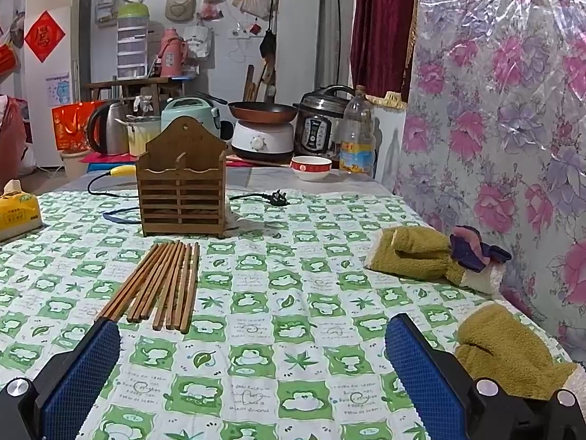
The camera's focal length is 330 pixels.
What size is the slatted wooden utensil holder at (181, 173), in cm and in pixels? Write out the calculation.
Actual size ≈ 20.4 cm
Edges: (180, 233), (181, 117)
Size in the image = √((181 − 180)² + (233 − 117)²) = 116 px
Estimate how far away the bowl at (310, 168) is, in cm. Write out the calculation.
Actual size ≈ 11.4 cm
Edges: (291, 168), (330, 168)
Size in the image = 330 − 291 = 39 px
Distance = focal length × actual size / size in the image = 330 × 11.4 / 39 = 96.5 cm
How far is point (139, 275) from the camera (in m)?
0.418
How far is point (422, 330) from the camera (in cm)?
32.3
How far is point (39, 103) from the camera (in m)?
2.214
